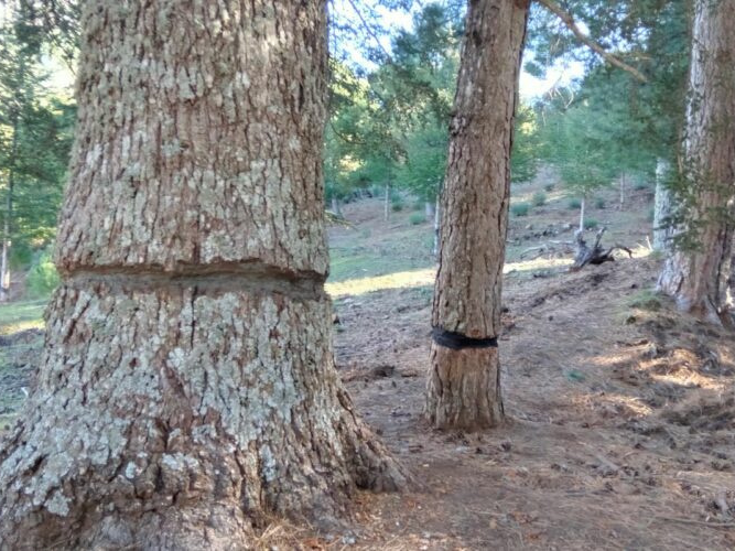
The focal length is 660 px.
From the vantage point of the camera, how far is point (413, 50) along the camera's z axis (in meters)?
7.23

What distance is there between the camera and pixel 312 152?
102 inches

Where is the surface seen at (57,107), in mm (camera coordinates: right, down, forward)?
(-3048, -1654, 6443)

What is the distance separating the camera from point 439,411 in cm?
455

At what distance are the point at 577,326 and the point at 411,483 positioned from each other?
5607mm

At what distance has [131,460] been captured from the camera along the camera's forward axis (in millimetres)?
2179

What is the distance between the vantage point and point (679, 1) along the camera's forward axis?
9002mm

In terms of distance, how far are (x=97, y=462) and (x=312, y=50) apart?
1.72 metres

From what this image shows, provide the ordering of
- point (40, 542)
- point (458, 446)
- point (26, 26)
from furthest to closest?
point (26, 26), point (458, 446), point (40, 542)

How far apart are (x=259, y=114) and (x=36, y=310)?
1746 centimetres

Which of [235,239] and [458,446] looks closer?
[235,239]

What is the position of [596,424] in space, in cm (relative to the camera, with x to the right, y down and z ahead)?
(181, 118, 521)

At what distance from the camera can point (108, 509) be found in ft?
6.99

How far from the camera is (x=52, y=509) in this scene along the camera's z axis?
2.12m

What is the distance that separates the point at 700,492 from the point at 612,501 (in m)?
0.64

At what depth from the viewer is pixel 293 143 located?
2.50 meters

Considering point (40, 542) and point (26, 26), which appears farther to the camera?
point (26, 26)

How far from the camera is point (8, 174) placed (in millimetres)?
7807

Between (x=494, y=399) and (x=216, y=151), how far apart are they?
2.94 meters

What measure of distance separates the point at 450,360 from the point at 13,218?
13990mm

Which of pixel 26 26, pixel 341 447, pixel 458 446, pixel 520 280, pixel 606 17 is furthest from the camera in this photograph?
pixel 520 280

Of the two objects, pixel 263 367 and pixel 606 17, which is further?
pixel 606 17

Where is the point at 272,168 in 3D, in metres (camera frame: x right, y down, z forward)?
(-0.35, -0.40, 2.43)
